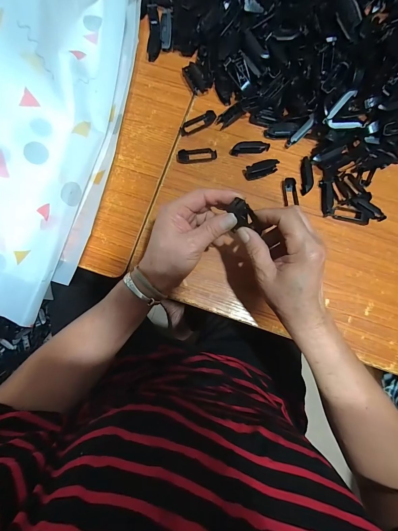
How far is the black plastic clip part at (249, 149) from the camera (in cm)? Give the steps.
Endpoints: (230, 150), (270, 145)
Actual span ≈ 6.0 cm
Span in the image = √((270 − 230)² + (150 − 145)²) = 40 px
Focal length ≈ 260 px
Distance = focal length × actual span ÷ span in the image = 260 × 6.0 ÷ 40 = 39.0 cm
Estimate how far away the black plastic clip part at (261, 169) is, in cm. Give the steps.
Endpoints: (243, 175), (279, 163)
Actual span ≈ 5.6 cm
Span in the image = √((279 − 243)² + (175 − 163)²) = 38 px
Distance = focal length × actual span ÷ span in the image = 260 × 5.6 ÷ 38 = 38.3 cm
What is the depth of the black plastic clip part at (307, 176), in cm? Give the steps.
Endpoints: (306, 156), (306, 194)
Actual span ≈ 5.6 cm
Span in the image = 194 − 156 = 38 px
Distance = focal length × actual span ÷ span in the image = 260 × 5.6 ÷ 38 = 38.3 cm
